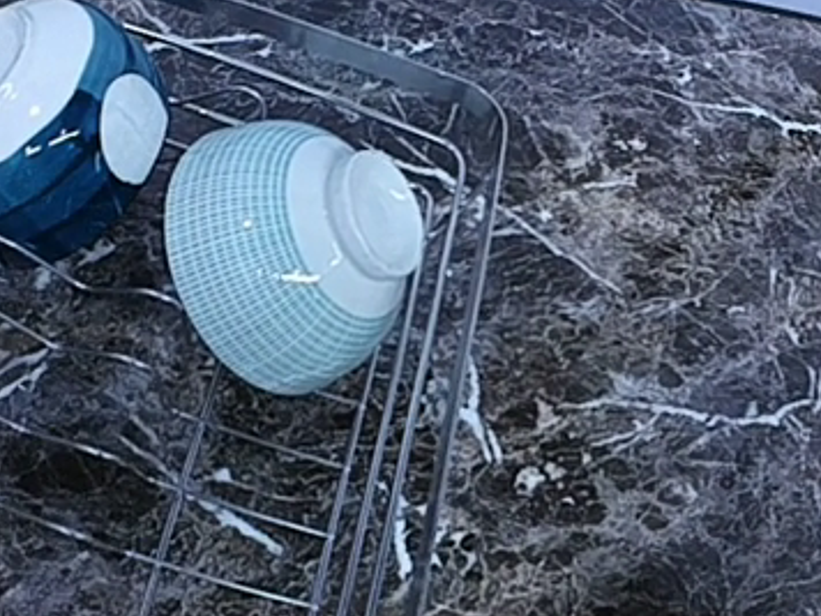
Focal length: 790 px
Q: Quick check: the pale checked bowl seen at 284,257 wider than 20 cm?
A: No.
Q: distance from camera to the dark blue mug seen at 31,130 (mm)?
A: 244 mm.
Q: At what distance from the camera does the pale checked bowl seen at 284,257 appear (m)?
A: 0.262 m.
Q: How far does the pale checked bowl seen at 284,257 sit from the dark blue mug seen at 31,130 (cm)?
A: 10.2 cm.
